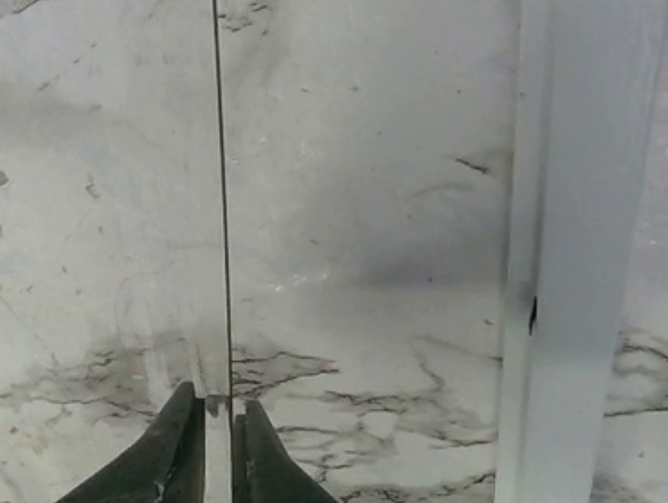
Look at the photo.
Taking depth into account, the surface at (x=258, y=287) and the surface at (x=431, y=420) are 5.7 centimetres apart.
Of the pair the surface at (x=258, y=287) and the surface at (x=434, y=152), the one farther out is the surface at (x=258, y=287).
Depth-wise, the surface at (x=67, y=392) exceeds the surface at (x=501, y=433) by 3.7 centimetres.
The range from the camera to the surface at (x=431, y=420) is 18.4 centimetres.
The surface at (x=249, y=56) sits 14.8 centimetres from the camera.
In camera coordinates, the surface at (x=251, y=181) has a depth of 16.2 centimetres.
